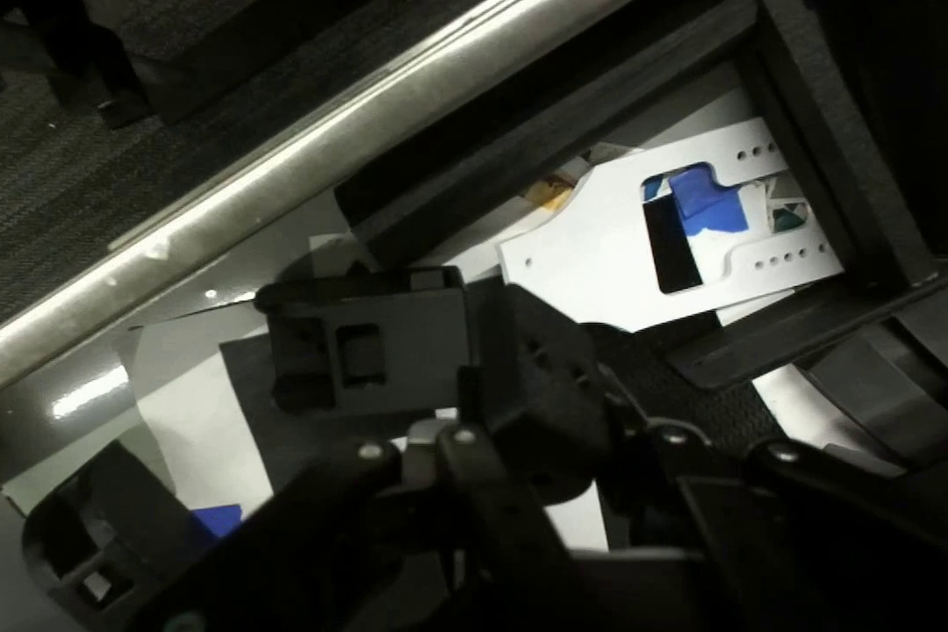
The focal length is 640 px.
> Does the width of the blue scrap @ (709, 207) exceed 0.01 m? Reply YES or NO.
YES.
